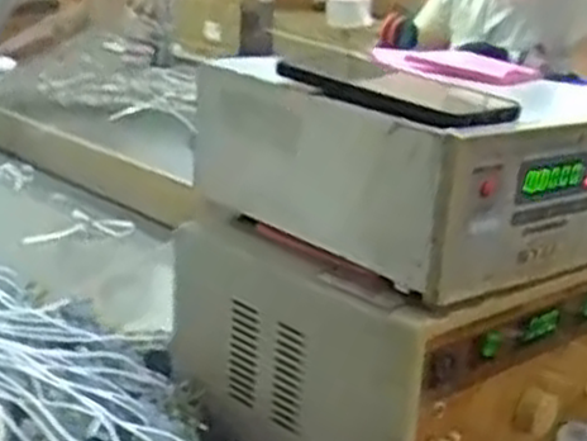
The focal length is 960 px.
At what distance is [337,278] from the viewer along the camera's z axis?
65.8 centimetres

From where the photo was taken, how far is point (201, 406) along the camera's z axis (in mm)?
749

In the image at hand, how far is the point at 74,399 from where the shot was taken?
669 millimetres

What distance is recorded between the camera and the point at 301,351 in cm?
66.6

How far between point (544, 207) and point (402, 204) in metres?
0.124

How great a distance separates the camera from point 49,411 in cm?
67.1

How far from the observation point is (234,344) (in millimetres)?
726

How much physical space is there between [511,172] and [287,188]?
0.500 ft

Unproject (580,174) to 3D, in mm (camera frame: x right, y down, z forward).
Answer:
(199, -33, 660)

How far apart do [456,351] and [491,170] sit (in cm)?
12.2

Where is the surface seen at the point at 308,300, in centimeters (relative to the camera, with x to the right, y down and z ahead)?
(1.0, 5.4, 65.0)

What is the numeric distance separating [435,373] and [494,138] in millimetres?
153

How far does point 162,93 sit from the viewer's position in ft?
6.304

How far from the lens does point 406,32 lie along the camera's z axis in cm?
176.5

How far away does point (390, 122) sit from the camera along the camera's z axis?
599mm

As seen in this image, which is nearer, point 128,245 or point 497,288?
point 497,288

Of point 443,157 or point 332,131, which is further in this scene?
point 332,131

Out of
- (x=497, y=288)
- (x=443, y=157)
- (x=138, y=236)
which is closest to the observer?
(x=443, y=157)

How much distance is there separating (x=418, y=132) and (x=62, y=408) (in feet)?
1.018

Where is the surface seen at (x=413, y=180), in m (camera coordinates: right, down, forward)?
(0.071, -0.024, 0.569)

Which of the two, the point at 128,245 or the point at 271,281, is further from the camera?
the point at 128,245

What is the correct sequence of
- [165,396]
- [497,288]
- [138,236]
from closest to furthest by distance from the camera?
[497,288]
[165,396]
[138,236]

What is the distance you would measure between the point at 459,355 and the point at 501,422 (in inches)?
5.57
